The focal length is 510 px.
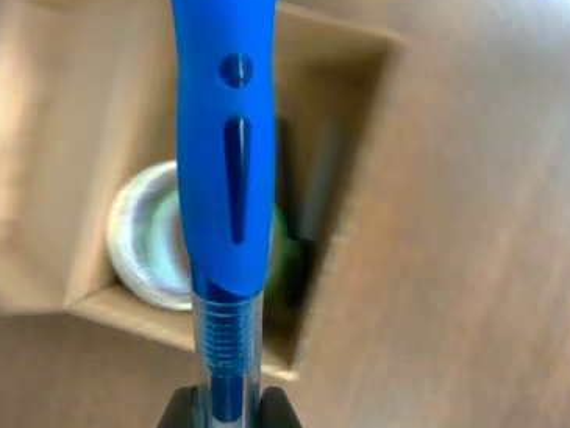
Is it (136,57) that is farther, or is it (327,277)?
(327,277)

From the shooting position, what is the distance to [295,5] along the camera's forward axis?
1.160 ft

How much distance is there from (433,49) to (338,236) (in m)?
0.142

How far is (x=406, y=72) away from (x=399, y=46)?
19 millimetres

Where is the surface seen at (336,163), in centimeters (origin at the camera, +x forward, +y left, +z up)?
(36.1, -3.5, 3.5)

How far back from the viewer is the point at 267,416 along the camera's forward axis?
7.8 cm

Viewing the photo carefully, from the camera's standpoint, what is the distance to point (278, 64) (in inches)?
14.01

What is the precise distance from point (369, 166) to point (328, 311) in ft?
0.352

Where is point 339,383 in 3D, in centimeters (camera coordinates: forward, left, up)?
(37.3, -4.0, -12.5)

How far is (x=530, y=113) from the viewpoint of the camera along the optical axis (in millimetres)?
360

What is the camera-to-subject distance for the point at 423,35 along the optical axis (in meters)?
0.356

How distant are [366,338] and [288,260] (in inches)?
3.16

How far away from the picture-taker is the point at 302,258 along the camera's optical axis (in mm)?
364

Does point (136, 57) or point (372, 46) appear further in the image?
point (372, 46)

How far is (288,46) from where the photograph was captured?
1.164ft

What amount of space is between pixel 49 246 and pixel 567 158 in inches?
13.46

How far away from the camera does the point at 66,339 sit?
37.1cm

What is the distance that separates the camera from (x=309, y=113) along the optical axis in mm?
358

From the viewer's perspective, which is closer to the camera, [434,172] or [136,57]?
[136,57]

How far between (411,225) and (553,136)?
111 mm

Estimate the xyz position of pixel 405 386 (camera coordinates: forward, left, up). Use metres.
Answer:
(0.373, -0.087, -0.126)
